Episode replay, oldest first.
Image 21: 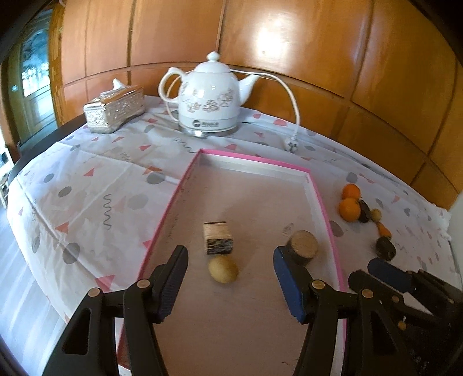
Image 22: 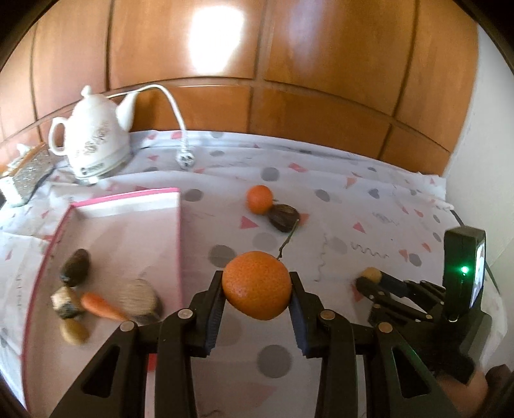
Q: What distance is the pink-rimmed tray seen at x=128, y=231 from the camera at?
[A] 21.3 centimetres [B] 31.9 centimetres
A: A
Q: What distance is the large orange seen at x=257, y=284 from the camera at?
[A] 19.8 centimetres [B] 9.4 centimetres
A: B
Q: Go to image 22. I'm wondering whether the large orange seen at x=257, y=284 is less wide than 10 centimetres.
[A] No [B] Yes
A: B
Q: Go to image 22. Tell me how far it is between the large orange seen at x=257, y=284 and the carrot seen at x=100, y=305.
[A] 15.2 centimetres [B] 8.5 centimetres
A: A
